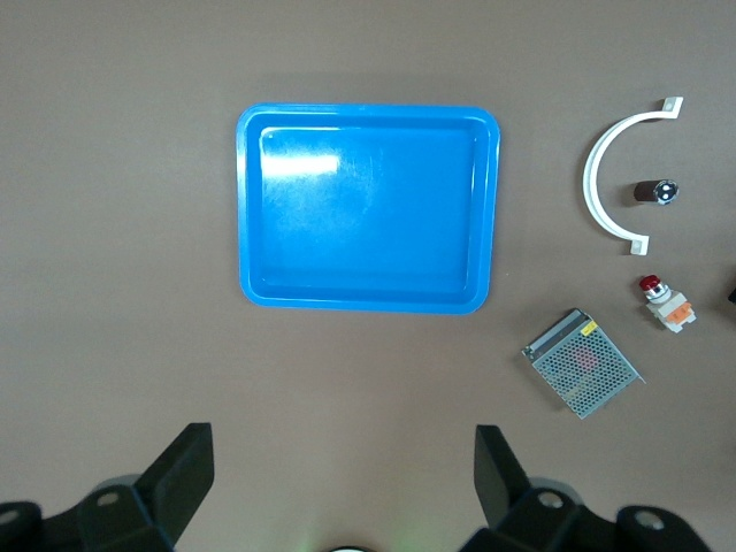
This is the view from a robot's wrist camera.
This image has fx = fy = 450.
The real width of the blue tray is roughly 332 millimetres.
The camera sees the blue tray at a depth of 604 millimetres.
